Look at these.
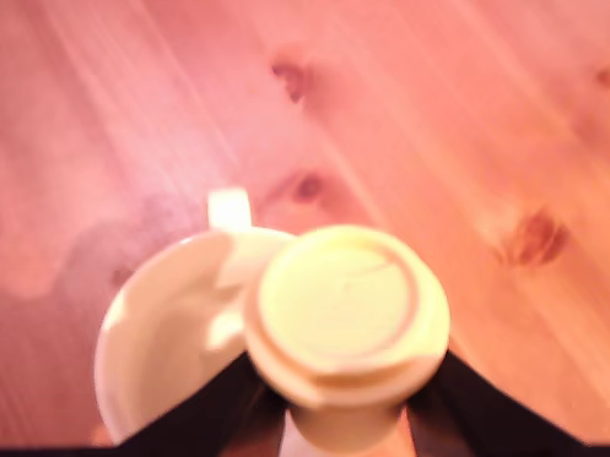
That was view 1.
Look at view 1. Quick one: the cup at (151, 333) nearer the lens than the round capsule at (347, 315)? No
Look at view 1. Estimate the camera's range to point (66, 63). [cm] 28.0
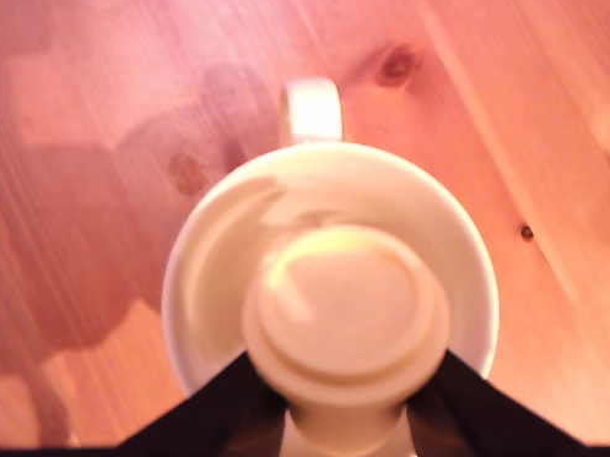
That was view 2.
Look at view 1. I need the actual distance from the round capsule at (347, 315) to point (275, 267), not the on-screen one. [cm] 1.6
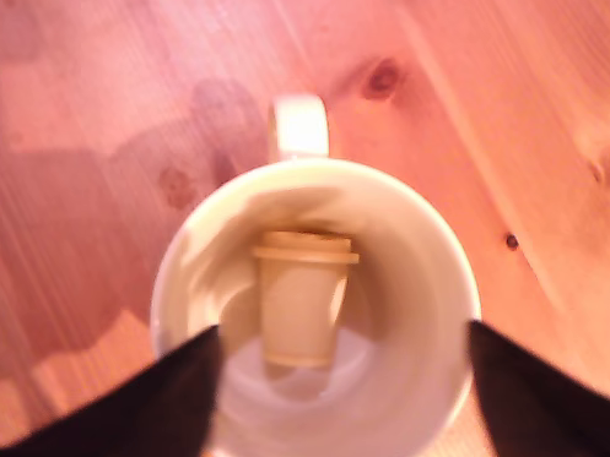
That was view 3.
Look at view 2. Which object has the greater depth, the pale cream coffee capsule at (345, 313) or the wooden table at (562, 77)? wooden table
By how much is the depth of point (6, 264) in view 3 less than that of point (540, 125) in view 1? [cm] 10.0
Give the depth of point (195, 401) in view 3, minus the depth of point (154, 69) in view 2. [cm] -11.0
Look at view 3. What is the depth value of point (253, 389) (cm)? 20.2
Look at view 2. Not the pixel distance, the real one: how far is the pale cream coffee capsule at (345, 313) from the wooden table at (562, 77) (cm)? 19.6
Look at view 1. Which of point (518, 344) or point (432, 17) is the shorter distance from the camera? point (518, 344)
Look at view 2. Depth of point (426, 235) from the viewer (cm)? 15.3
